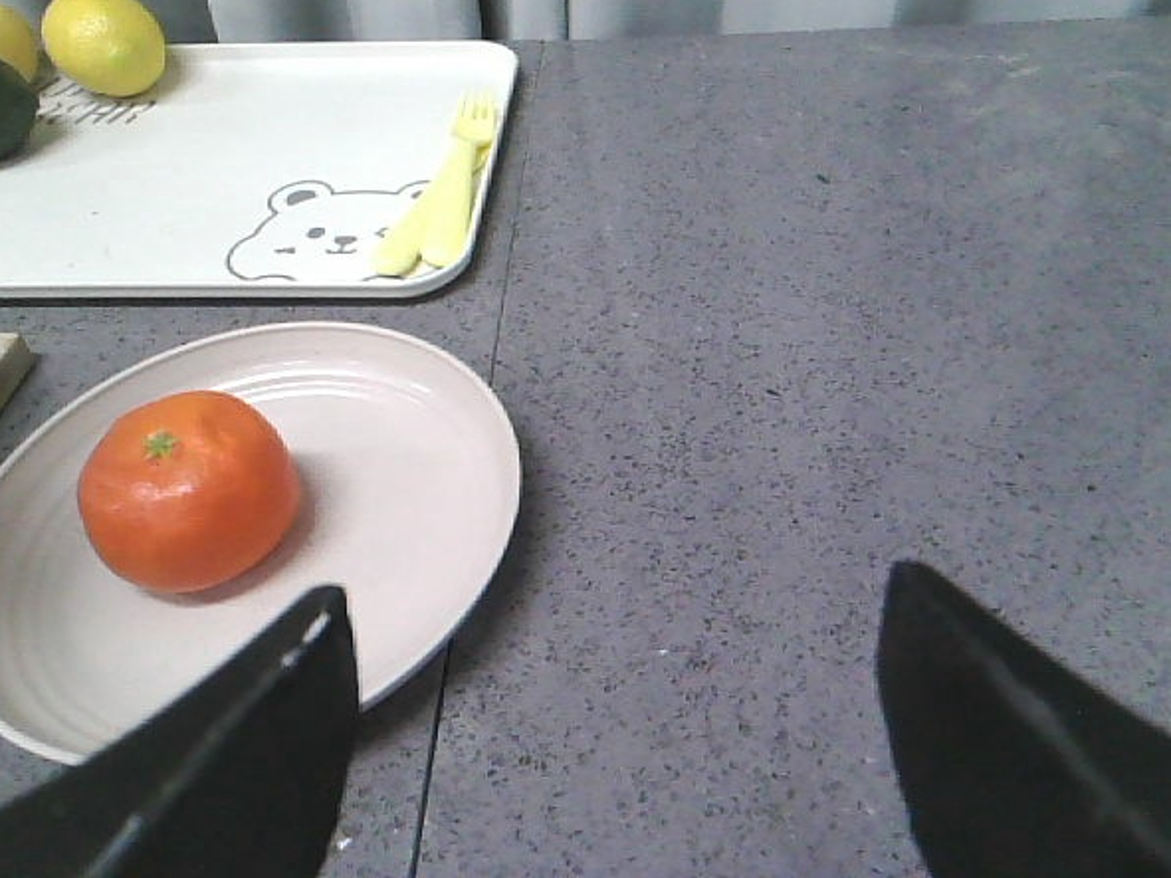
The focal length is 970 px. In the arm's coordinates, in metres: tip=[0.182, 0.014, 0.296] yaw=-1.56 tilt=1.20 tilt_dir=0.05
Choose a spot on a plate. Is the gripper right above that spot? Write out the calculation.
Plate: pixel (399, 437)
Spot straight below the gripper: below the image
Gap right in the image ≈ -0.108 m
Gap up in the image ≈ 0.215 m
Image right, in the arm's axes = (cos(yaw), sin(yaw)) = (cos(-1.56), sin(-1.56)) = (0.011, -1.000)
Image up, in the arm's axes = (-sin(yaw), cos(yaw)) = (1.000, 0.011)
Move = gap right × image right + gap up × image up = -0.108 × (0.011, -1.000) + 0.215 × (1.000, 0.011) = (0.214, 0.110) m
New position = tip + move = (0.182, 0.014) + (0.214, 0.110) = (0.396, 0.124) m
Length of the move = √(0.214² + 0.110²) = 0.241 m
Lined up (within 0.02 m)? 0.241 ≥ 0.02, so no
